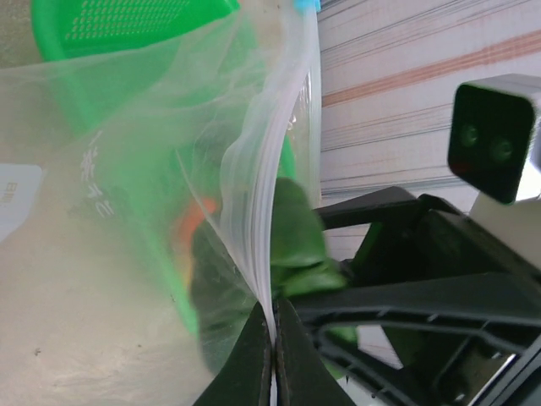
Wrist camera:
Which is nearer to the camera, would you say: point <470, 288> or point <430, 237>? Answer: Point <470, 288>.
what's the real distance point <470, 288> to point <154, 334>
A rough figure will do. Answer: 37 cm.
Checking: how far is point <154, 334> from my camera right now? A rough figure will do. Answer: 39 cm.
